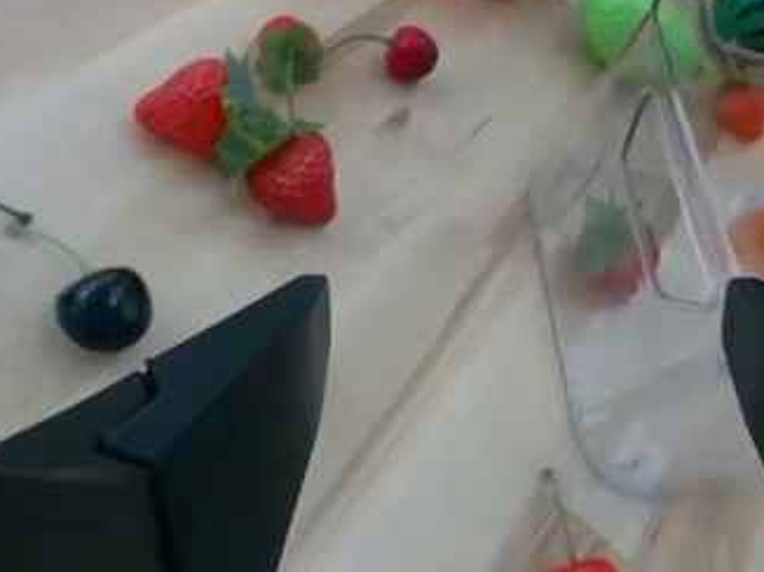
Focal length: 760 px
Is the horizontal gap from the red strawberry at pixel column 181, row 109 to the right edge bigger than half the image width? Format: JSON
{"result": "yes"}
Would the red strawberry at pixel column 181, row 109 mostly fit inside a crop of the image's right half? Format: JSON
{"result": "no"}
